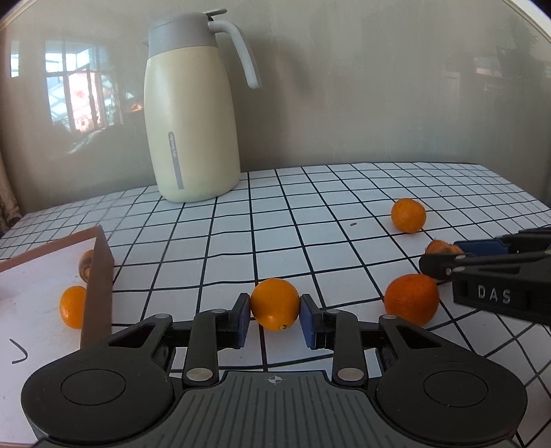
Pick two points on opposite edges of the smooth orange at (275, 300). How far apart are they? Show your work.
Actual size ≈ 3.2 cm
Edge pixels: (275, 278), (275, 331)
Apparent size = 331 - 278 = 53 px
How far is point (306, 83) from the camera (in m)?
0.408
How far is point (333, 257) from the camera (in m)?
0.235
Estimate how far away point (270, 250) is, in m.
0.251
